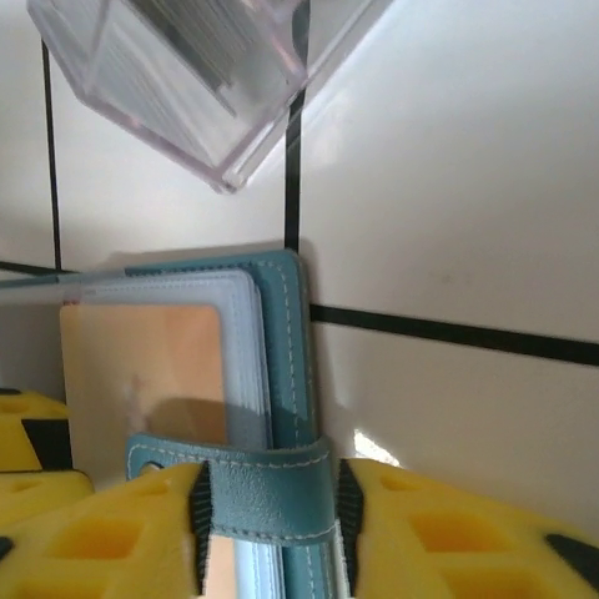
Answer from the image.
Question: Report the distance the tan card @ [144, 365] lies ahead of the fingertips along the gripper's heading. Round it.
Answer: Roughly 4 centimetres

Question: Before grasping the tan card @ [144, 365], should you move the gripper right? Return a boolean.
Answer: False

